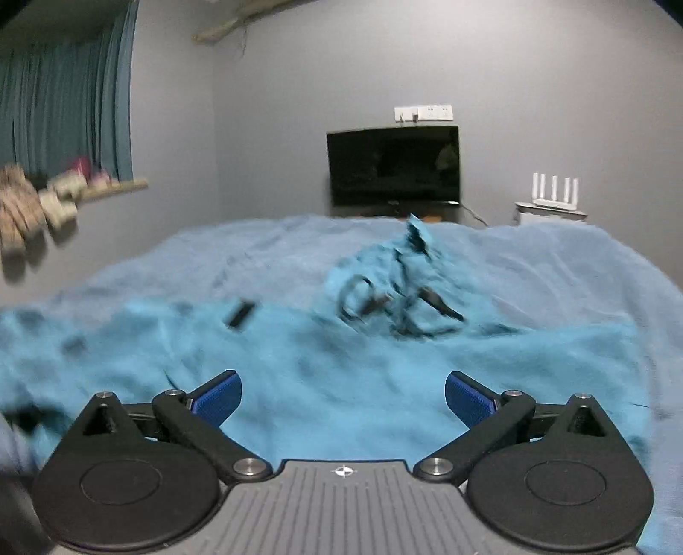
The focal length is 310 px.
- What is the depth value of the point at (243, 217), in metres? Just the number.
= 2.580
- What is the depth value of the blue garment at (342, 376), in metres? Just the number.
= 0.315
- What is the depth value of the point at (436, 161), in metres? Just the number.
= 1.708
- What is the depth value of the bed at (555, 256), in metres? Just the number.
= 0.596
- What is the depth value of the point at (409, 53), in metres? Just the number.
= 1.627
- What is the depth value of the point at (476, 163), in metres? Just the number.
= 1.755
